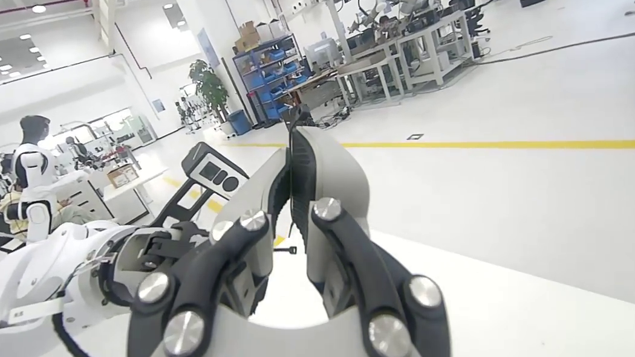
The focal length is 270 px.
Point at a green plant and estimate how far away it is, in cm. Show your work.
Location: (210, 89)
Edges: (191, 65), (226, 107)
Apparent size = √((226 − 191)² + (107 − 65)²) = 55 px
Actual size ≈ 112.2 cm
Depth = focal length × actual size / apparent size = 270 × 112.2 / 55 = 550.8 cm
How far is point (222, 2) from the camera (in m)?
5.171
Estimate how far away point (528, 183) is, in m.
1.516
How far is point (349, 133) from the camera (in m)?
3.421
